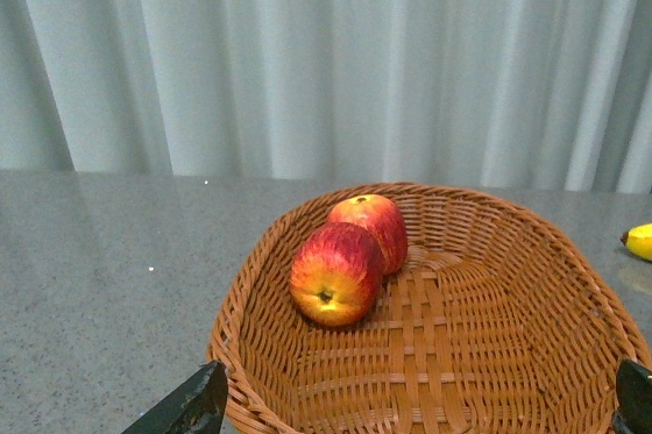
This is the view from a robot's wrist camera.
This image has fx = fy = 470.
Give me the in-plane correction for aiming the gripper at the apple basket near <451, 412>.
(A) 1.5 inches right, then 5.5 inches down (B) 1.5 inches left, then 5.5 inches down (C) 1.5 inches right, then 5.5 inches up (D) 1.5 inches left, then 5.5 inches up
(A) 1.5 inches right, then 5.5 inches down
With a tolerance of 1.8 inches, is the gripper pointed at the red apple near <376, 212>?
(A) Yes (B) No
(B) No
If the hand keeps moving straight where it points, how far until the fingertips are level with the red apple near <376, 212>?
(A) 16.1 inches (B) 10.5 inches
(B) 10.5 inches
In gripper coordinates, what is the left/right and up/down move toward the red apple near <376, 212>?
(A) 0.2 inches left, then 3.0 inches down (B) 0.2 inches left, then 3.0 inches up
(A) 0.2 inches left, then 3.0 inches down
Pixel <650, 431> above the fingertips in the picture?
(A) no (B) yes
(A) no
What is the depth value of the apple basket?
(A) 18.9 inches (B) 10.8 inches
(B) 10.8 inches
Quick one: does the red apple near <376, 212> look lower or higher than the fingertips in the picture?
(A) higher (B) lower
(A) higher
